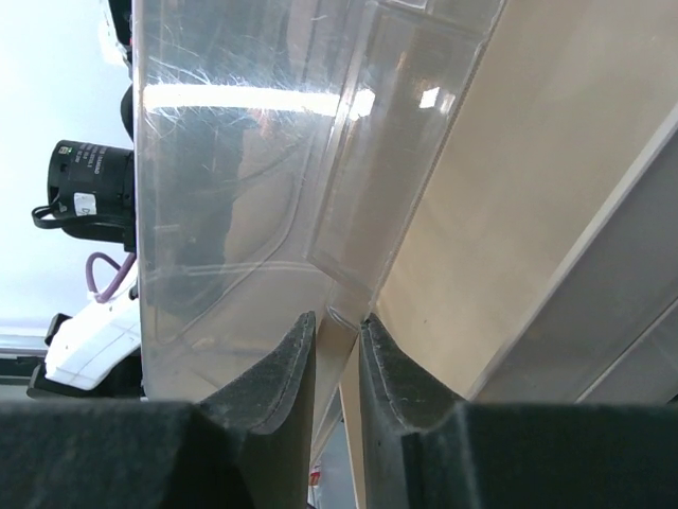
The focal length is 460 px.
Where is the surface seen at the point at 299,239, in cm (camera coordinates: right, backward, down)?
(-1.2, -14.3, -0.5)

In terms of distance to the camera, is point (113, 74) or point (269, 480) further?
point (113, 74)

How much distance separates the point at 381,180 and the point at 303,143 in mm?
24

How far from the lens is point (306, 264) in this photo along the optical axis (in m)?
0.146

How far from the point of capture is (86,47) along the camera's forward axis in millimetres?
625

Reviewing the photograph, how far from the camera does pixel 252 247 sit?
0.146m

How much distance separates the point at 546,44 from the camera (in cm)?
22.9

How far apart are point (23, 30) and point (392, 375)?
2.420 ft

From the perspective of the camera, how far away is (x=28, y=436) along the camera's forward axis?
32mm

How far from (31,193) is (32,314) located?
10.74 inches

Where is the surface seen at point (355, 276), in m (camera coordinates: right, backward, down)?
(0.005, -0.147, 0.007)

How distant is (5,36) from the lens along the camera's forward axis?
1.984 feet

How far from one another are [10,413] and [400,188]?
0.112 metres

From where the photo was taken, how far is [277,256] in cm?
14.7

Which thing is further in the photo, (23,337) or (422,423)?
(23,337)

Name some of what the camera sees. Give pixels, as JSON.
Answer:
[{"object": "beige wall", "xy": [530, 159]}, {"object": "lid", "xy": [233, 191]}]

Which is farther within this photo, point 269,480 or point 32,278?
point 32,278

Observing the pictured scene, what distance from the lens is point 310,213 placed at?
139 millimetres
